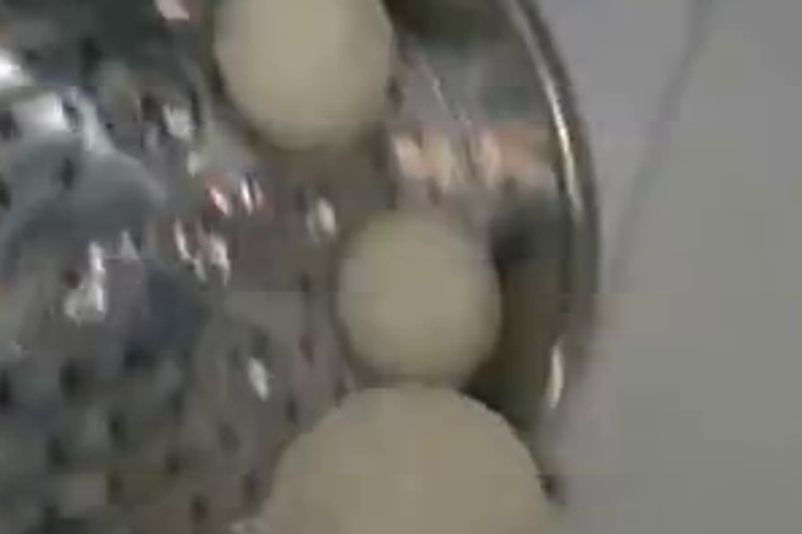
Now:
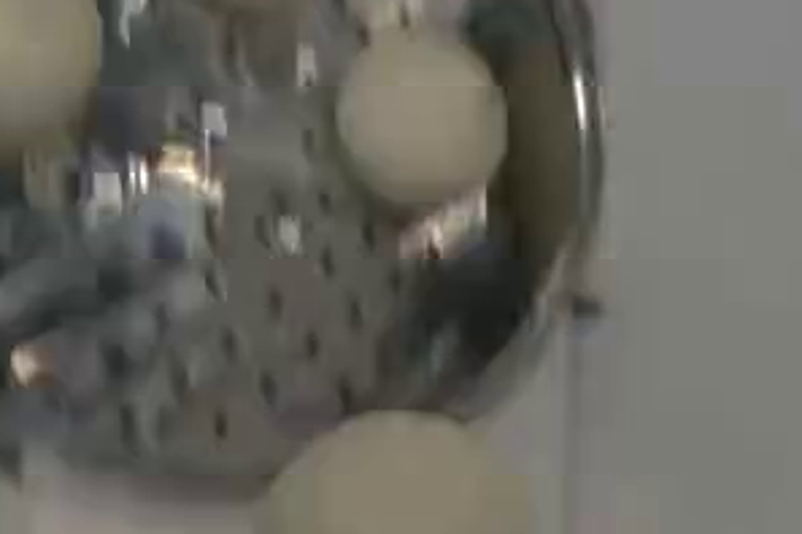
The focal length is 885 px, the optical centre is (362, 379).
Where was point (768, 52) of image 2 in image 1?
[794, 273]
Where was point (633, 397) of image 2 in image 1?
out of view
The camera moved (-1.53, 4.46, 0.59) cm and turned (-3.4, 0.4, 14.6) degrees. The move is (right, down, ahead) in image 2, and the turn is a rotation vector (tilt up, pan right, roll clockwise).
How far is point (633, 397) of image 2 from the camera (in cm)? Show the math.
In image 1: out of view, so can't triangulate
Depth by eye ≈ 57.3 cm
